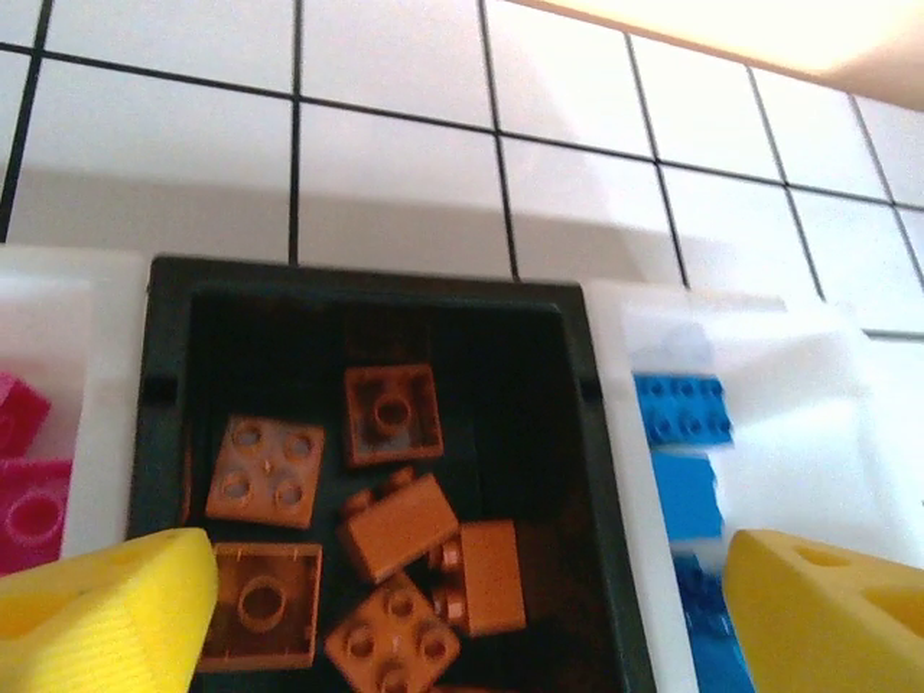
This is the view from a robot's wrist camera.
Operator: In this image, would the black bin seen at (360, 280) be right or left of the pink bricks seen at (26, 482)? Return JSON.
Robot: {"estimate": "right"}
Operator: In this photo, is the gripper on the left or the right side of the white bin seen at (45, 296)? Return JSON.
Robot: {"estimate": "right"}
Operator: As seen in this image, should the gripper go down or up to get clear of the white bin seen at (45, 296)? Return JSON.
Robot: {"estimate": "down"}
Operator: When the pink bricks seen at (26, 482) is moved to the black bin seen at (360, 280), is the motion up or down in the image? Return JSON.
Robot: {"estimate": "up"}
